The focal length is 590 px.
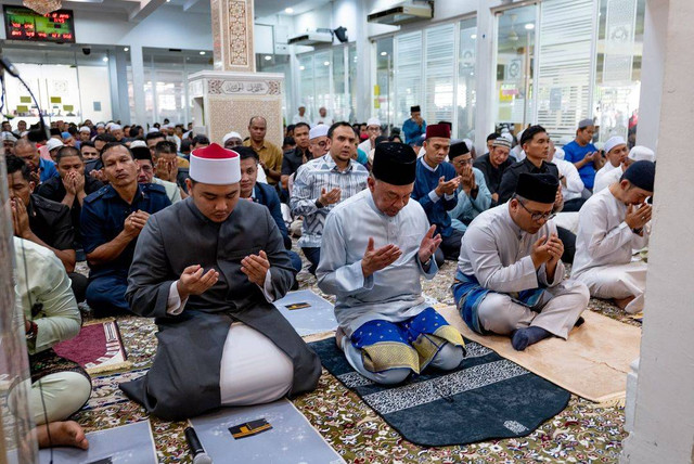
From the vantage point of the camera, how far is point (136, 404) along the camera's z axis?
93.5 inches

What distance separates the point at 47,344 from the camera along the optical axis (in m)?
2.11

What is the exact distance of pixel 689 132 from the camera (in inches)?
58.1

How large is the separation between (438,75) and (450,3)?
3.99 feet

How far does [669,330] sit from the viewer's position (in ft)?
5.15

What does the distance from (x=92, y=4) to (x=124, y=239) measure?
10.5 metres

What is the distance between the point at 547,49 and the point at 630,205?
17.8 feet

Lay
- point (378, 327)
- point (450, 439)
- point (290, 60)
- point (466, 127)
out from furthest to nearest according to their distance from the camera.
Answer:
1. point (290, 60)
2. point (466, 127)
3. point (378, 327)
4. point (450, 439)

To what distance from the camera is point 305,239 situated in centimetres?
432

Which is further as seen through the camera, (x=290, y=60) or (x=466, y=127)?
(x=290, y=60)

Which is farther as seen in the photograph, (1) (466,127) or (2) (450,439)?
(1) (466,127)

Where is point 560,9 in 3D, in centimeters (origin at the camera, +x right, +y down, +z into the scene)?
(287, -300, 789)

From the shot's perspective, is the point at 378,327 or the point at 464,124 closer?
the point at 378,327

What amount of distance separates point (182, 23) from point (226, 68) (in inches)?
262

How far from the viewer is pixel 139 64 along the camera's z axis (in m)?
12.7

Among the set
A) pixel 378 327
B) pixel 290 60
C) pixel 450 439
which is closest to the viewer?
pixel 450 439

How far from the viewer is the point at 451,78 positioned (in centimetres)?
1002

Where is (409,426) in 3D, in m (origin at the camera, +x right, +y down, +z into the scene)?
(0.23, 0.72, 2.15)

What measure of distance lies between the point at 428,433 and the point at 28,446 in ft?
5.26

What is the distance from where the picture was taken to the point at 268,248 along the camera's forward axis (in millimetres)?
2531

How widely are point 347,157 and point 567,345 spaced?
6.45 feet

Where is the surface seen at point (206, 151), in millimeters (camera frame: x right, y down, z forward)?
(-562, -323, 2346)

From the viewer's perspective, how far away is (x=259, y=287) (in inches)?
96.4
